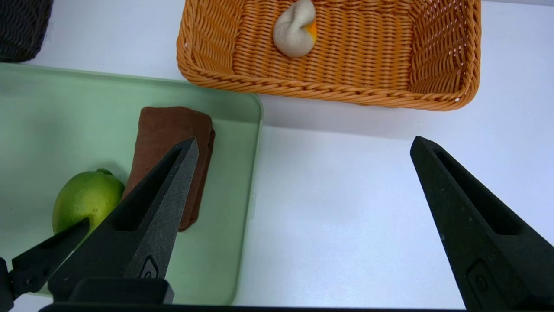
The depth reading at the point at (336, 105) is 0.357 m.
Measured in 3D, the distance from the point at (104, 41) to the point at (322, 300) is 0.438 m.
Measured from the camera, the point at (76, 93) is 0.367 m away.
